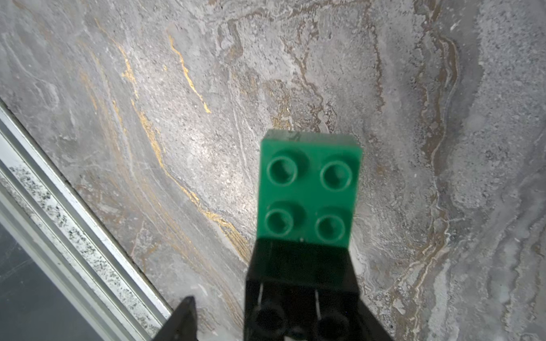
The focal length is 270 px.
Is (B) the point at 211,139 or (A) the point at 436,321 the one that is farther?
(A) the point at 436,321

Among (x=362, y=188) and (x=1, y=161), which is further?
(x=1, y=161)

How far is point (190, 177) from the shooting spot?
0.239 meters

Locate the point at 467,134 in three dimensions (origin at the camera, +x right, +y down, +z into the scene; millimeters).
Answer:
(146, -25, 203)

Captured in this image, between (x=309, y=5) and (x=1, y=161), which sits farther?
(x=1, y=161)

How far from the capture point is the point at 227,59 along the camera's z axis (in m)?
0.208

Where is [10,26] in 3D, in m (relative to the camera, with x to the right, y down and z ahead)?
(-0.217, -0.111, 0.219)

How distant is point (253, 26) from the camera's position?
199 mm

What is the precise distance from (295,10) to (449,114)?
135 mm

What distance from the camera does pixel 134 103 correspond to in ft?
0.742

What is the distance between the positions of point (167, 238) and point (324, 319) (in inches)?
8.55

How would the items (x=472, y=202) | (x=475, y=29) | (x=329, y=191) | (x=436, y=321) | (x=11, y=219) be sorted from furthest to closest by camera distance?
(x=11, y=219), (x=436, y=321), (x=472, y=202), (x=475, y=29), (x=329, y=191)

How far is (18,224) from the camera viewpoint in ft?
0.894

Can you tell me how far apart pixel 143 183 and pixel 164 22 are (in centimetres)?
12.8

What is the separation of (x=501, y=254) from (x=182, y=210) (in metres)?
0.273

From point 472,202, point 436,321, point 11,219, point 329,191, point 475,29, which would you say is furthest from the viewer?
point 11,219

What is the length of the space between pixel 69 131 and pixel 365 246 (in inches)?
10.91

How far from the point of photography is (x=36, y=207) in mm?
268

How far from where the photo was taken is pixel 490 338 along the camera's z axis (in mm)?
249

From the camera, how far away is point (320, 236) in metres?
0.085

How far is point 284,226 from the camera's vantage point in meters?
0.086

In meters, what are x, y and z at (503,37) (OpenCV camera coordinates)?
(0.158, -0.086, 0.183)

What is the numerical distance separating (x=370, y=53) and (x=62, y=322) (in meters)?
0.392
